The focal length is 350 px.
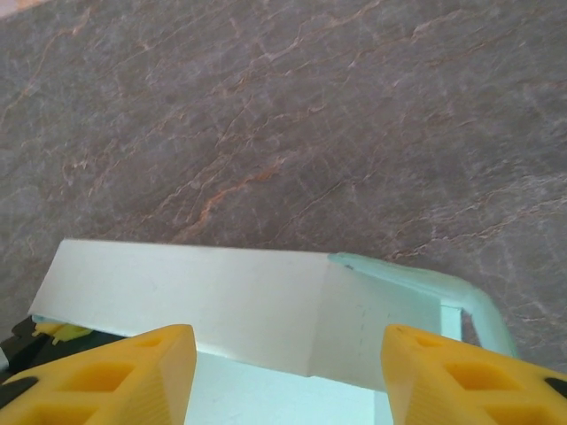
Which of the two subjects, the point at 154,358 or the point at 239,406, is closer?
the point at 154,358

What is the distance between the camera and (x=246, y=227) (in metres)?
0.282

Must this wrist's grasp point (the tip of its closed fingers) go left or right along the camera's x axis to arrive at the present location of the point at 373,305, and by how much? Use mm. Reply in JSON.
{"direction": "right", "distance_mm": 29}

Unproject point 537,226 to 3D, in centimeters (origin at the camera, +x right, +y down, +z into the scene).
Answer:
(15.4, 1.0, 21.1)

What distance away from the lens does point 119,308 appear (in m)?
0.141

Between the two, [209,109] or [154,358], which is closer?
[154,358]

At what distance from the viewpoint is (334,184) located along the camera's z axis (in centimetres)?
26.1

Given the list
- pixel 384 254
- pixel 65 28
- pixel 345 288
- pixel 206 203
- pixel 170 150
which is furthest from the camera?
pixel 65 28

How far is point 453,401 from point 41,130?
1.559 feet

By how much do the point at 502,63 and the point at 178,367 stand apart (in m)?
0.264

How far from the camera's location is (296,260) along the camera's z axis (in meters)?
0.118

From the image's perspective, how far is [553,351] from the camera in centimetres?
20.0

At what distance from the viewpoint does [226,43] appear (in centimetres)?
31.6

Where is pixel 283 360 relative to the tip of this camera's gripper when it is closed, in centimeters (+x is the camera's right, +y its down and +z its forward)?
(-0.2, 1.1, 1.1)

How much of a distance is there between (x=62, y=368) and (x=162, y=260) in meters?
0.077

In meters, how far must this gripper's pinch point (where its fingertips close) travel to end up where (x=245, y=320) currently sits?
0.026

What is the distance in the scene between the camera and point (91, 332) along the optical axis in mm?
172

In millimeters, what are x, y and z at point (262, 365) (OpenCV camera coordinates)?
(-8, 48, 106)

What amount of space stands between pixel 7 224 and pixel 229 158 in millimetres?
295

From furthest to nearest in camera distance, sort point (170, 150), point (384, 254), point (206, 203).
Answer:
point (170, 150) > point (206, 203) > point (384, 254)

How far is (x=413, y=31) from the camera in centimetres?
25.5

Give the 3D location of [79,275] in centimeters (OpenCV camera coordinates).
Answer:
(-9.7, 3.1, 16.1)

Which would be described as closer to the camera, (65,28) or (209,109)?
(209,109)

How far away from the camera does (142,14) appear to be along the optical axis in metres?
0.361

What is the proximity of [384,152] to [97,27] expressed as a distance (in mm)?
351

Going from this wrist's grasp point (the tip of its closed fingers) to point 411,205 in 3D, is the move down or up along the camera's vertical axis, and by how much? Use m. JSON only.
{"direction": "up", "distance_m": 0.038}

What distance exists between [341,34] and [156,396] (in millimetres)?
281
